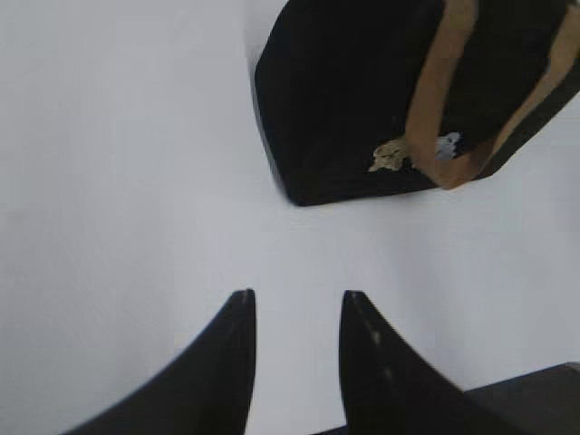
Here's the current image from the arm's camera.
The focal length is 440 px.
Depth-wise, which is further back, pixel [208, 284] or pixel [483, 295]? pixel [483, 295]
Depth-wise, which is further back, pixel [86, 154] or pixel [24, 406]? pixel [86, 154]
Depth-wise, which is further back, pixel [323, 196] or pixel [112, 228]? pixel [323, 196]
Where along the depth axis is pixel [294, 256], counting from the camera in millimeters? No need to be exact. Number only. 304
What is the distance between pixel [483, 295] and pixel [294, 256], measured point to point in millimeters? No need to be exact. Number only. 153
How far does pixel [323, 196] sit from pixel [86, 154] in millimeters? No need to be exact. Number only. 164
